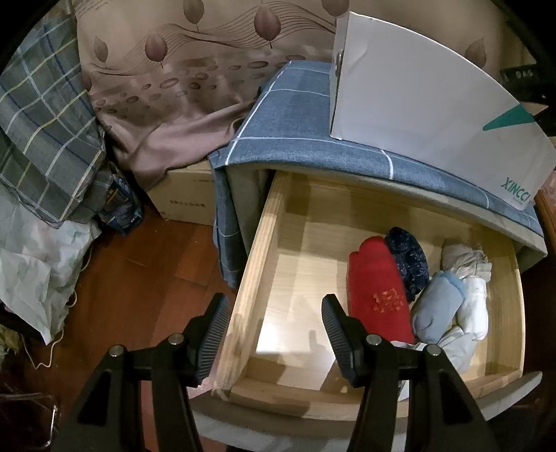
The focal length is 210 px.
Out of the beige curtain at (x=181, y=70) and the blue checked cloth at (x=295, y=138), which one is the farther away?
the beige curtain
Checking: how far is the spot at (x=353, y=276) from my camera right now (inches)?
roughly 8.9 in
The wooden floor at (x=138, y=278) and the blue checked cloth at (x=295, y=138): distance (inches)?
roughly 26.4 in
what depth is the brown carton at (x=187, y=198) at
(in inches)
roughly 22.5 in
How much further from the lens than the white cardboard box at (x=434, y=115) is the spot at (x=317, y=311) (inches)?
roughly 4.8 in
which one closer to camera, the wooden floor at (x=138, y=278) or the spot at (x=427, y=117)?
the spot at (x=427, y=117)
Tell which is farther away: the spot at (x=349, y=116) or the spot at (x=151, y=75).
the spot at (x=151, y=75)
